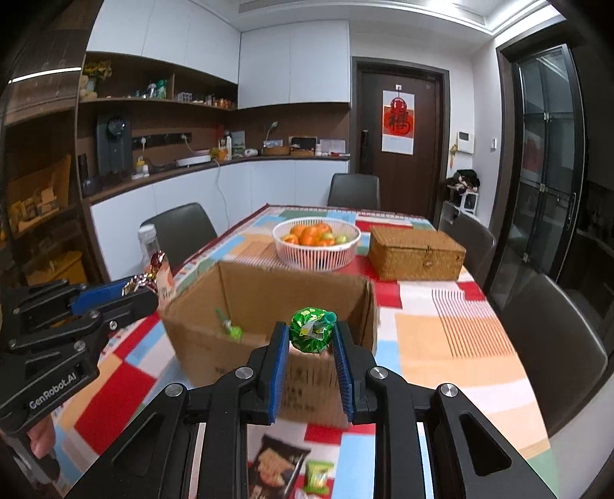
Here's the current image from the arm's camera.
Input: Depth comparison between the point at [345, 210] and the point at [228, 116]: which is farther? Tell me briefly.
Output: The point at [228, 116] is the more distant one.
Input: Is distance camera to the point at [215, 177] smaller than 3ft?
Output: no
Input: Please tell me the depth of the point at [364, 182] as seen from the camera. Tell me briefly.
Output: Around 5.5ft.
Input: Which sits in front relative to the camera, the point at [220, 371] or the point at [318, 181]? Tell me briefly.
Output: The point at [220, 371] is in front.
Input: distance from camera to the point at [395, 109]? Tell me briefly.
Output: 6.2ft.
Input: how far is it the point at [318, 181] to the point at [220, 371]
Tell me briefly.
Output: I'd say 6.3ft.
